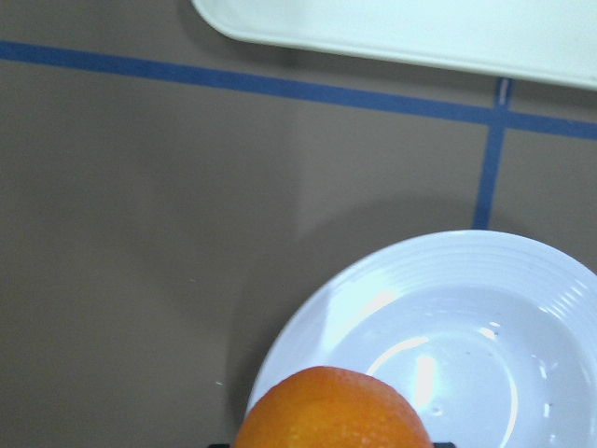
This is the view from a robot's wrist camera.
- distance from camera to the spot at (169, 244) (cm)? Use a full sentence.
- Relative to the camera, the spot at (169, 244) sits at a depth of 24.1 centimeters.
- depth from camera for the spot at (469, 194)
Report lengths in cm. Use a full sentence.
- The z-distance from the camera to the spot at (469, 194) is 24.9 centimeters.
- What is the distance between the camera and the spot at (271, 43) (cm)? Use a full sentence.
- From the viewpoint of this photo, the spot at (271, 43) is 23.4 centimeters away.
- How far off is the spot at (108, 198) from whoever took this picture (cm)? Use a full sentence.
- Along the camera's viewing axis, the spot at (108, 198) is 23.8 centimeters out.
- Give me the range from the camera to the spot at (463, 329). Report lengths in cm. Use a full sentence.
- From where the picture was taken, the spot at (463, 329) is about 24.7 centimeters away.
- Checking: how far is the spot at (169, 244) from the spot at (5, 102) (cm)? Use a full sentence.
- The estimated distance from the spot at (5, 102) to the spot at (169, 244) is 11.3 centimeters.
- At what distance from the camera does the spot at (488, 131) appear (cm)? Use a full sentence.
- The range from the camera to the spot at (488, 131) is 24.6 centimeters.
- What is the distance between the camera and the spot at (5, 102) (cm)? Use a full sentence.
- The range from the camera to the spot at (5, 102) is 22.8 centimeters.
